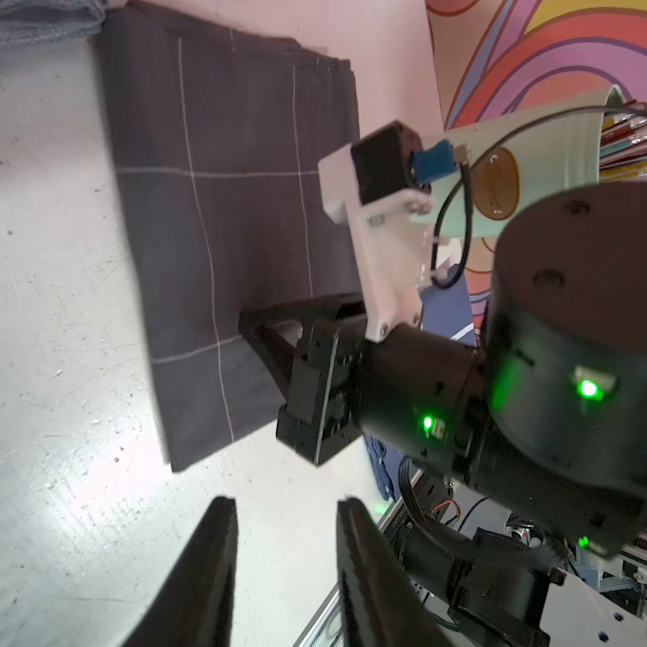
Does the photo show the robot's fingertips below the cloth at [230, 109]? yes
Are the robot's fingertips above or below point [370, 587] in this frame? above
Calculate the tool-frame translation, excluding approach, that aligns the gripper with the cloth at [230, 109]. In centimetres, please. 3.5 centimetres left / 8.7 centimetres up
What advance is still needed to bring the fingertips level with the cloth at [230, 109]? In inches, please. 8.2 inches
